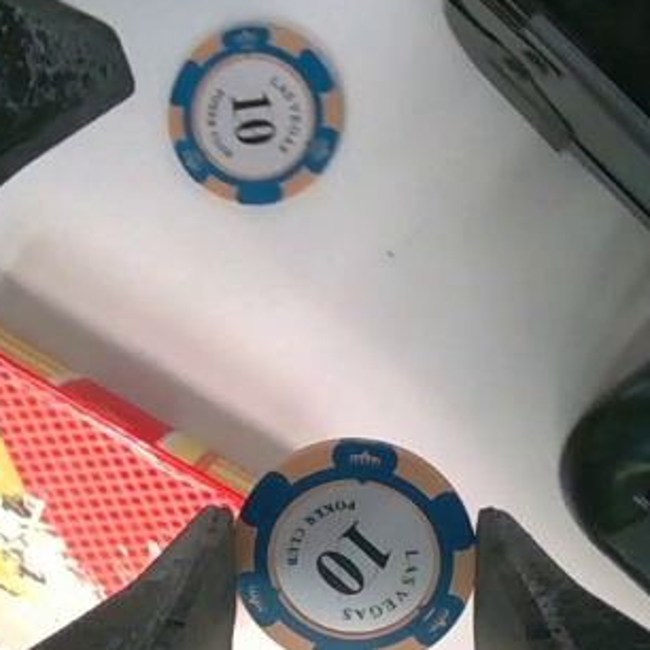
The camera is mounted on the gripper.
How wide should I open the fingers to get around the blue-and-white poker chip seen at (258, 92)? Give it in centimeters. 4.0
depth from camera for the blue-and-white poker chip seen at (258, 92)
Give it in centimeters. 21.0
